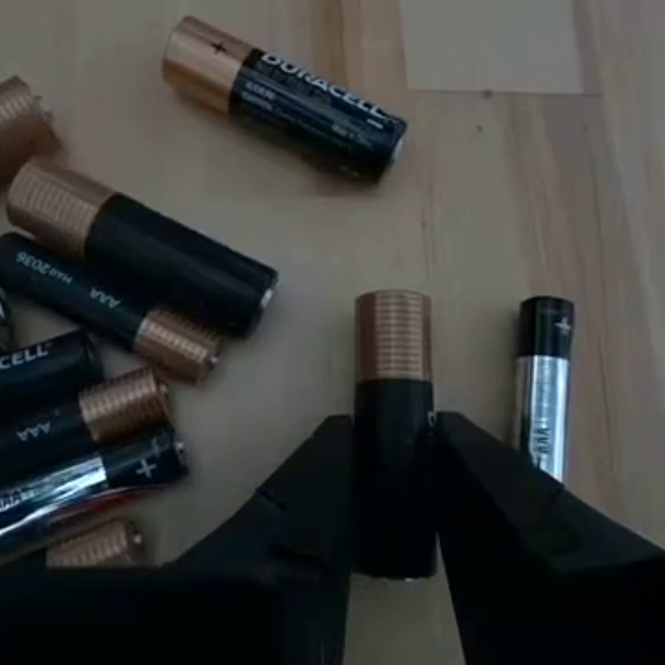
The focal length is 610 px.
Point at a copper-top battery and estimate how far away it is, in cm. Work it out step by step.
Pixel: (394, 416)
Edges: (394, 290), (394, 577)
Size in the image = 577 − 290 = 287 px
Real size ≈ 4.7 cm
Depth = focal length × real size / size in the image = 610 × 4.7 / 287 = 10.0 cm
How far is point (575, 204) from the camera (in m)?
0.129
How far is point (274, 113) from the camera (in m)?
0.116
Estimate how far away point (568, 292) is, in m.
0.124
